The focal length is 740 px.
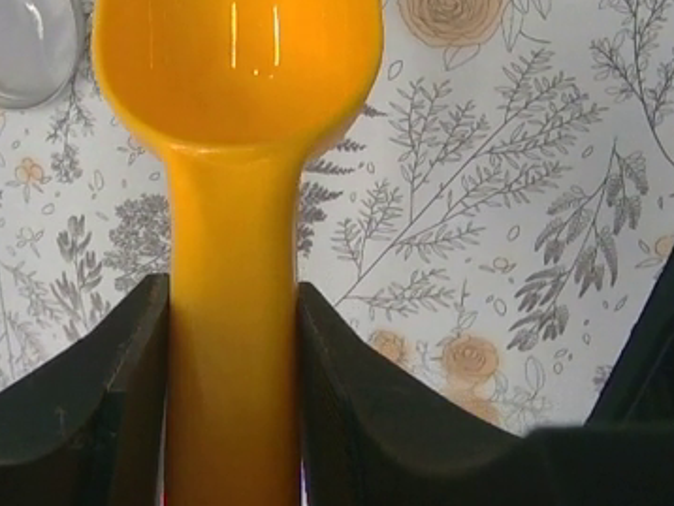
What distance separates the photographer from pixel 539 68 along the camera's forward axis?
0.299 metres

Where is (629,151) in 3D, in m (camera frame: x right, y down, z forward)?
(0.116, -0.041, 0.310)

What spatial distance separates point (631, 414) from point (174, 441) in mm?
302

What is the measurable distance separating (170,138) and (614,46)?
0.709 feet

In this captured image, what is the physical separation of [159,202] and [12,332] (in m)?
0.147

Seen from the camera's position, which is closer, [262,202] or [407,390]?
[407,390]

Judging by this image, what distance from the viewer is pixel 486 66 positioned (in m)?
0.302

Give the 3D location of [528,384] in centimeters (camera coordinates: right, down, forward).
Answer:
(9.1, 6.3, 37.9)

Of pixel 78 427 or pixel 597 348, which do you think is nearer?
pixel 78 427

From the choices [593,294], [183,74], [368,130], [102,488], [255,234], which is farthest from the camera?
[593,294]

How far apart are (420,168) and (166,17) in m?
0.189

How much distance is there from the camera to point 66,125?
349 mm

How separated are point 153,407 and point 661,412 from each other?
320 millimetres

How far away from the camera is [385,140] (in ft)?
1.067

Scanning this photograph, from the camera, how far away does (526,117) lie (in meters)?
0.310

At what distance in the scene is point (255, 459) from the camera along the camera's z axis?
0.397 feet

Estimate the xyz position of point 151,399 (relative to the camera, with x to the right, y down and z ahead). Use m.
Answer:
(-0.026, 0.020, 0.102)

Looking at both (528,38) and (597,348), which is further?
(597,348)

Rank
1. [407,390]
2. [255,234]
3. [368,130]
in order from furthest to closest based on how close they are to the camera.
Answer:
[368,130]
[255,234]
[407,390]

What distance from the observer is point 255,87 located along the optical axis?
0.151 metres

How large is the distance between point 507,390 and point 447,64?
0.553 feet

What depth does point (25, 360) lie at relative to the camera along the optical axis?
0.442 metres

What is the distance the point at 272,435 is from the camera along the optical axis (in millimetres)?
123
